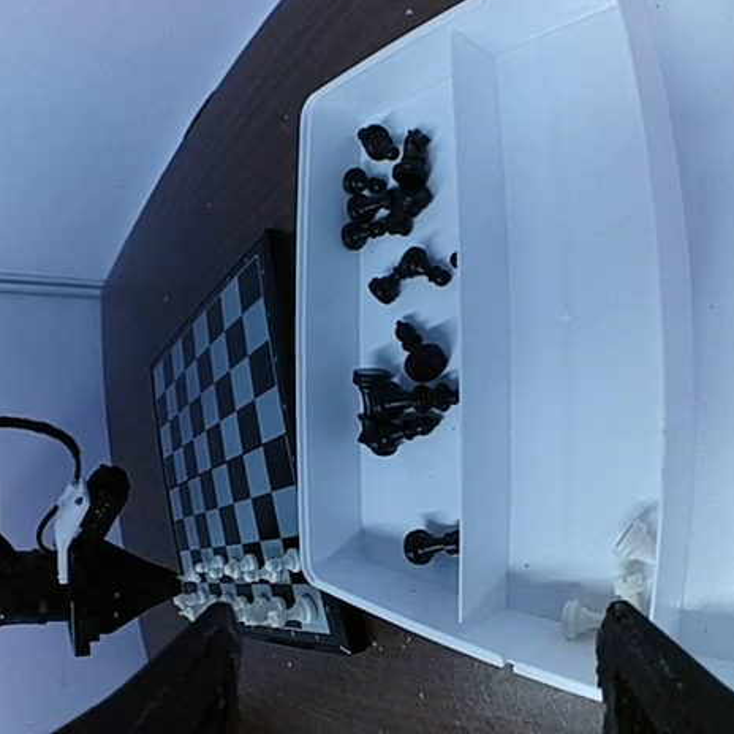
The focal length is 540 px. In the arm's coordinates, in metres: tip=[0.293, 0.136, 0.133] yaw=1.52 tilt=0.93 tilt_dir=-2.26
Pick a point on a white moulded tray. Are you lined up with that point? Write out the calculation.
White moulded tray: at (673, 152)
Going straight down, the gripper lands at: (661, 517)
Offset right in the picture ~ 0.015 m
Offset up in the picture ~ 0.131 m
Picture right, in the arm's axes = (cos(yaw), sin(yaw)) = (cos(1.52), sin(1.52)) = (0.051, 0.999)
Picture up, in the arm's axes = (-sin(yaw), cos(yaw)) = (-0.999, 0.051)
Move = offset right * picture right + offset up * picture up = 0.015 * (0.051, 0.999) + 0.131 * (-0.999, 0.051) = (-0.130, 0.022) m
Target = tip + move = (0.293, 0.136) + (-0.130, 0.022) = (0.163, 0.158) m
Length of the move = sqrt((-0.130)**2 + 0.022**2) = 0.132 m
Lined up (within 0.02 m)? 0.132 >= 0.02, so no
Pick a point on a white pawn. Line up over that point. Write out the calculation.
White pawn: at (581, 619)
Going straight down, the gripper lands at: (661, 517)
Offset right in the picture ~ -0.027 m
Offset up in the picture ~ -0.042 m
Picture right, in the arm's axes = (cos(yaw), sin(yaw)) = (cos(1.52), sin(1.52)) = (0.051, 0.999)
Picture up, in the arm's axes = (-sin(yaw), cos(yaw)) = (-0.999, 0.051)
Move = offset right * picture right + offset up * picture up = -0.027 * (0.051, 0.999) + (-0.042) * (-0.999, 0.051) = (0.041, -0.029) m
Target = tip + move = (0.293, 0.136) + (0.041, -0.029) = (0.334, 0.107) m
Length of the move = sqrt(0.041**2 + (-0.029)**2) = 0.050 m
Lined up before moving (within 0.02 m)? 0.050 >= 0.02, so no
